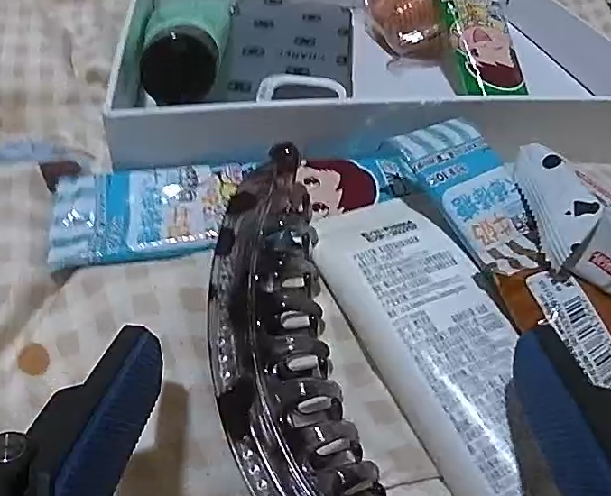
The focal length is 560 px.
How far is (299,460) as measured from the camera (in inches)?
4.88

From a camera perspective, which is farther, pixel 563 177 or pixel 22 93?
pixel 22 93

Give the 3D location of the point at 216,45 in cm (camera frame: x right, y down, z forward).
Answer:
(-3.9, -8.6, 22.4)

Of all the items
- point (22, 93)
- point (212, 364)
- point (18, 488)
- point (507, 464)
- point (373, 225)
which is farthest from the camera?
point (22, 93)

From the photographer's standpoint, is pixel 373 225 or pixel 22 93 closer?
pixel 373 225

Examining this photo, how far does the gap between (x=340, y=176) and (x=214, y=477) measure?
0.357ft

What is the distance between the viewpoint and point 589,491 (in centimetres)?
7.4

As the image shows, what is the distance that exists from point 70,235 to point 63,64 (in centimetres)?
13.4

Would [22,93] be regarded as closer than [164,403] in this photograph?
No

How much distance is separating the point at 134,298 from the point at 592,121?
7.77 inches

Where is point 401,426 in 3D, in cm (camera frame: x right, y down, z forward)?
(2.4, 4.7, 13.9)

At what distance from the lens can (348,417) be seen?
0.140 m

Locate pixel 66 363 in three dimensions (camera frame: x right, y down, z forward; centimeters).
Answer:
(-6.8, 3.4, 14.6)

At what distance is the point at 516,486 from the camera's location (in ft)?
0.382

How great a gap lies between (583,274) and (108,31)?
0.288 metres

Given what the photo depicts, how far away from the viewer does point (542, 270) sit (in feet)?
0.473

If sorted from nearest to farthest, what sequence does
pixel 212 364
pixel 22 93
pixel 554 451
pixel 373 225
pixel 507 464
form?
pixel 554 451, pixel 507 464, pixel 212 364, pixel 373 225, pixel 22 93

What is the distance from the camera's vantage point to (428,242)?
6.43 inches

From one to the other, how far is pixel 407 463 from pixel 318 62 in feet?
0.661

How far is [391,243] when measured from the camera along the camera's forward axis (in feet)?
0.532

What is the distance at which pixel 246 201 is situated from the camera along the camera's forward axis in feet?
0.534

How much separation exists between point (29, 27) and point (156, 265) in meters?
0.181

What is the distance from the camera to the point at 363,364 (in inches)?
5.85
